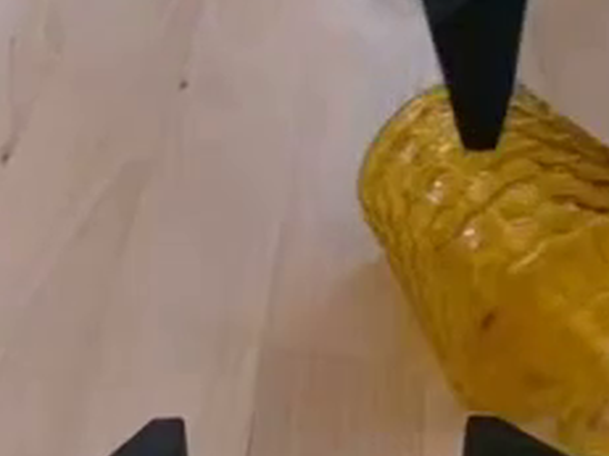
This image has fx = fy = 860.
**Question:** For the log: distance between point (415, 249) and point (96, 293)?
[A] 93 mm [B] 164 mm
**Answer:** [A]

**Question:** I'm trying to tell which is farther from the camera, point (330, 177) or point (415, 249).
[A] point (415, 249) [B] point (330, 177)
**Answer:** [B]

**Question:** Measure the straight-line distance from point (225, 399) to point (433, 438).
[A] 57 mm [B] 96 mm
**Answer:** [A]

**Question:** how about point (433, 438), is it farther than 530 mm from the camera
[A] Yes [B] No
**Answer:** [B]

